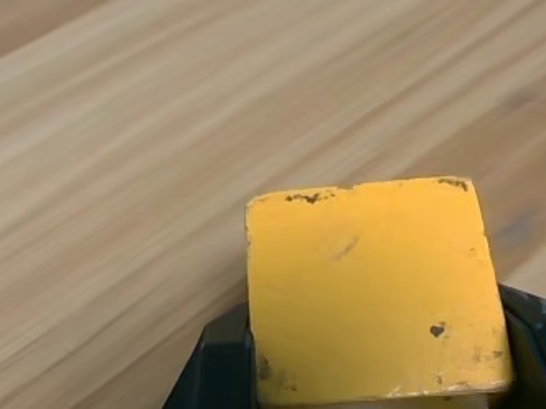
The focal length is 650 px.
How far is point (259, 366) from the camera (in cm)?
10.5
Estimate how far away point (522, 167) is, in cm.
18.9
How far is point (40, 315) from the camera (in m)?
0.157
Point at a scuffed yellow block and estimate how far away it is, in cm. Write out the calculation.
Location: (375, 296)
Opposite edges: (249, 325), (498, 299)
Size in the image = √((498 − 249)² + (325 − 299)²) = 250 px
Real size ≈ 4.1 cm
Depth = focal length × real size ÷ size in the image = 650 × 4.1 ÷ 250 = 10.7 cm
